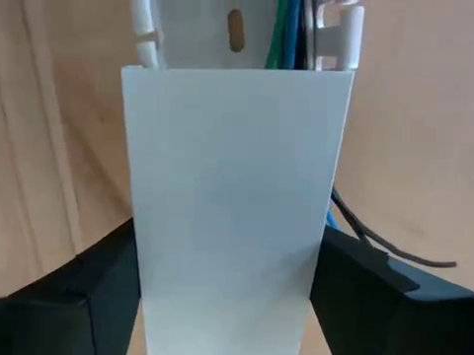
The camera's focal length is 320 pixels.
the long flat white strip up/down offset (gripper frame): 2 cm up
